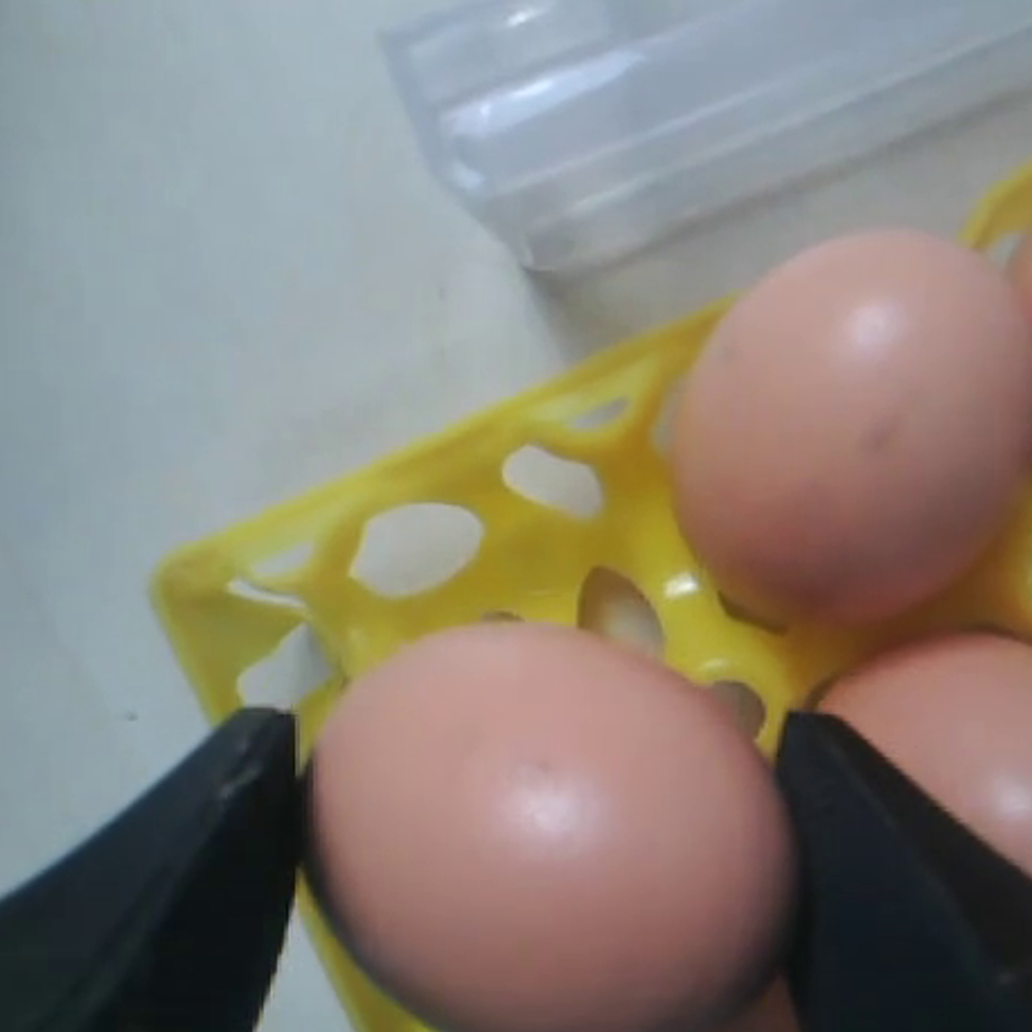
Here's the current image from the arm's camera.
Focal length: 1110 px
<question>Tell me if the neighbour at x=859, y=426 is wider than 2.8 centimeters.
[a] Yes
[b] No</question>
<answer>[a] Yes</answer>
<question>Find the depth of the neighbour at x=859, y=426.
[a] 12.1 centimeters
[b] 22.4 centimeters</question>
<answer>[a] 12.1 centimeters</answer>
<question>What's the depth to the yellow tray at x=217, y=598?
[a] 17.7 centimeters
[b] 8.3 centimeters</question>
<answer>[a] 17.7 centimeters</answer>
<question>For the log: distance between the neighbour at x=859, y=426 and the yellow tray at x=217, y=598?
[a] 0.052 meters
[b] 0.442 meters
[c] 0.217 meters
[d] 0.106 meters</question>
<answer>[d] 0.106 meters</answer>
